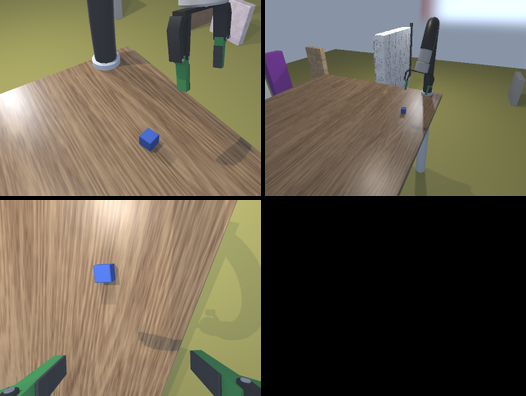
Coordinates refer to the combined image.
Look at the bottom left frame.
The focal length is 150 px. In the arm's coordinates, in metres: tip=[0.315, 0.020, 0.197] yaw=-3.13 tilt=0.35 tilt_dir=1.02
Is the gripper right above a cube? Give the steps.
Cube: pixel (104, 273)
Going straight down, the gripper lands at: (143, 300)
Gap right in the image ≈ -0.067 m
Gap up in the image ≈ 0.058 m
Image right, in the arm's axes = (cos(yaw), sin(yaw)) = (cos(-3.13), sin(-3.13)) = (-1.000, -0.012)
Image up, in the arm's axes = (-sin(yaw), cos(yaw)) = (0.012, -1.000)
Move = gap right × image right + gap up × image up = -0.067 × (-1.000, -0.012) + 0.058 × (0.012, -1.000) = (0.068, -0.057) m
New position = tip + move = (0.315, 0.020) + (0.068, -0.057) = (0.383, -0.037) m
Distance to move = √(0.068² + (-0.057)²) = 0.089 m
Lined up (within 0.02 m)? 0.089 ≥ 0.02, so no
